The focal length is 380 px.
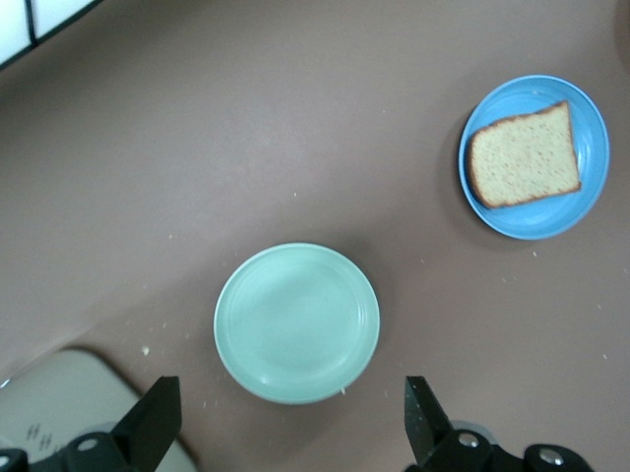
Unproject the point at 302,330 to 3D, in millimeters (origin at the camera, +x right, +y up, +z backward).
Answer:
(-19, -114, -478)

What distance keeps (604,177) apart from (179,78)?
0.534 metres

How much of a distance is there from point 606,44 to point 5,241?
30.35 inches

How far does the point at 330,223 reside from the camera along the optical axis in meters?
0.472

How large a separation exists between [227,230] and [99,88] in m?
0.213

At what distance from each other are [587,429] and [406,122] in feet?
1.675

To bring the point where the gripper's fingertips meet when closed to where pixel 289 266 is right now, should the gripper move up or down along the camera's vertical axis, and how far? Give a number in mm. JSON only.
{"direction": "up", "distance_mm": 30}

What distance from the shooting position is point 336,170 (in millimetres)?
466

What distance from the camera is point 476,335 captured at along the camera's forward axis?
0.512 m

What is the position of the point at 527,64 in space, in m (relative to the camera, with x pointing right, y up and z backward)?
(0.264, 0.222, -0.477)

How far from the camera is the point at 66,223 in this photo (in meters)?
0.437

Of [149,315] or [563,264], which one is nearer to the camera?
[149,315]

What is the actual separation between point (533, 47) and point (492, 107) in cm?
9.4

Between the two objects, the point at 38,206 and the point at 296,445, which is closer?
the point at 38,206

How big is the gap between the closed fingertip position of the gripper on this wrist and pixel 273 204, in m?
0.319

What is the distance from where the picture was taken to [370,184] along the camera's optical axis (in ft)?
1.550

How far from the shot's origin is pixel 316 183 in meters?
0.465

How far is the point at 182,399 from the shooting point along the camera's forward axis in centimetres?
47.7

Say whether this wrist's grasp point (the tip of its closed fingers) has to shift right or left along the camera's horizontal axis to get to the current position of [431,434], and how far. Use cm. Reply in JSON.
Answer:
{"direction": "right", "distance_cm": 4.4}

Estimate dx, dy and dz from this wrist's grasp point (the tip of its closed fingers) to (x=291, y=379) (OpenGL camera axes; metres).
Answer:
(-0.023, -0.113, -0.316)

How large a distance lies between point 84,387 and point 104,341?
7.4 centimetres

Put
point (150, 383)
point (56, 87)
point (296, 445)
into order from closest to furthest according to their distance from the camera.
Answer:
1. point (56, 87)
2. point (150, 383)
3. point (296, 445)

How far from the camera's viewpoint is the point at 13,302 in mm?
441

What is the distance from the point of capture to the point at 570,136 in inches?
18.53

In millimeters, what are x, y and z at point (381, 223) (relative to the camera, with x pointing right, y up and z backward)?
(79, 21, -480)

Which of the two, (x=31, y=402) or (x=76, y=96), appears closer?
(x=31, y=402)

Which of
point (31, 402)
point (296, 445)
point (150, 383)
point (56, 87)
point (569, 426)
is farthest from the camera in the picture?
point (569, 426)
